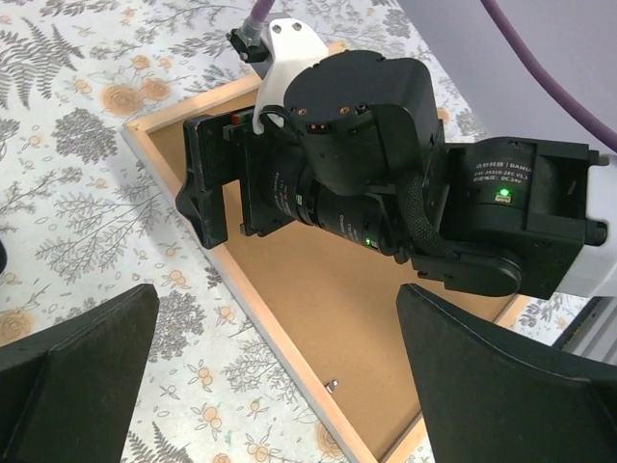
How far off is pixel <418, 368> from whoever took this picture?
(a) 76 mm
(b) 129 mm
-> b
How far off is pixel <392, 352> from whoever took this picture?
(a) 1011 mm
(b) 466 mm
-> b
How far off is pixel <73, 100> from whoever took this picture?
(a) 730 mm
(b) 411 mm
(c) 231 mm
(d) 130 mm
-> b
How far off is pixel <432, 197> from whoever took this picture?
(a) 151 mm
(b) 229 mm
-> b
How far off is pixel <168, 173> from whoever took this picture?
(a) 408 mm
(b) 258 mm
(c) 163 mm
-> a
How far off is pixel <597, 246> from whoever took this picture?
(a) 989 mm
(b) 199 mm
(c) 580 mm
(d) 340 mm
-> b
